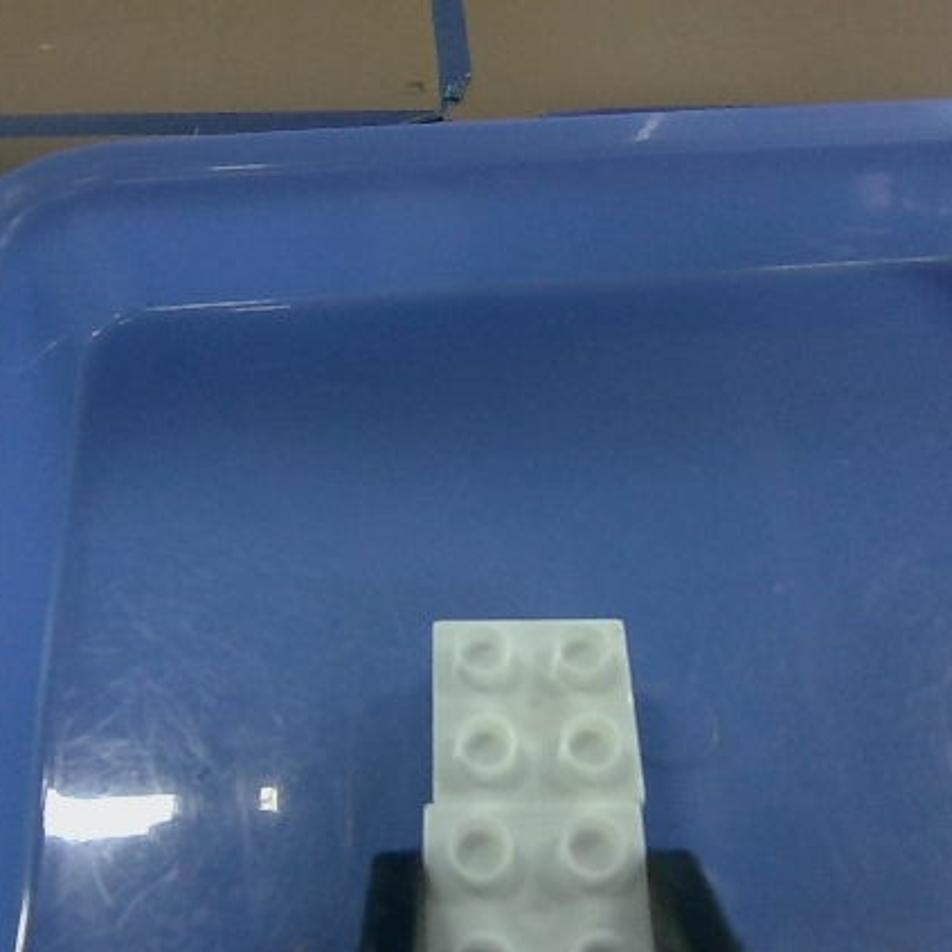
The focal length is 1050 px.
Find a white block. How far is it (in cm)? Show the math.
Position in the image: (534, 725)
Edges: (433, 713), (633, 710)
Size in the image = √((633 - 433)² + (713 - 710)²) = 200 px
True size ≈ 3.2 cm
Distance = focal length × true size / size in the image = 1050 × 3.2 / 200 = 16.8 cm
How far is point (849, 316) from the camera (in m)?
0.248
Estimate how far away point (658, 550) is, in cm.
20.9
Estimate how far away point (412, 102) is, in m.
0.298
